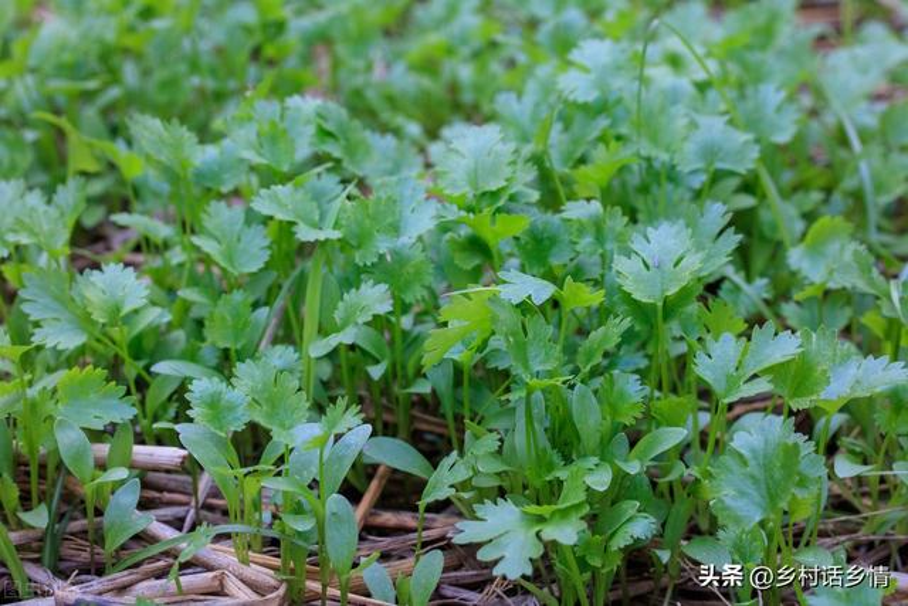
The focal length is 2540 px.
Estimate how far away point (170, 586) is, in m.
0.683
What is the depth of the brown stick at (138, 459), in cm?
71.2
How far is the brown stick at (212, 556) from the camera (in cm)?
68.8
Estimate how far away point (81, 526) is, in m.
0.715
